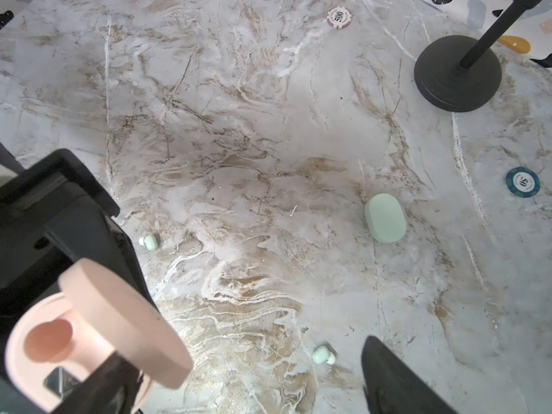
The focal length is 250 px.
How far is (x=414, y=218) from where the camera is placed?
1.178ft

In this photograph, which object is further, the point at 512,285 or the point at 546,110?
the point at 546,110

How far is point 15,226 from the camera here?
96mm

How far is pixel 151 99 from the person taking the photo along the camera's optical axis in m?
0.39

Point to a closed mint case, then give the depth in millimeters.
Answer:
(384, 218), 333 millimeters

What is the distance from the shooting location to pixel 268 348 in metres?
0.32

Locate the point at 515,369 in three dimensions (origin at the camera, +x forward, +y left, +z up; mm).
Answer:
(322, -279, -179)

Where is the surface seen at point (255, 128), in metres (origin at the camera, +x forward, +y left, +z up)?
(0.383, 0.033, 0.112)

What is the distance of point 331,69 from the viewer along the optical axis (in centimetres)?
40.9

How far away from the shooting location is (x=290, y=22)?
42.7cm

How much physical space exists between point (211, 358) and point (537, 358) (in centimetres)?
39.0

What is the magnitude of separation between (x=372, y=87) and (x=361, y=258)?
0.809 ft

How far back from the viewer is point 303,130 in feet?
1.26

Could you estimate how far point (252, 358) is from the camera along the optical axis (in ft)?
1.03

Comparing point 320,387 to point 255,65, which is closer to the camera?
point 320,387

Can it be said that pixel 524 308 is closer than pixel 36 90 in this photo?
Yes

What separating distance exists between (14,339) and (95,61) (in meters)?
0.48

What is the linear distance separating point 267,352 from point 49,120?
1.568 feet
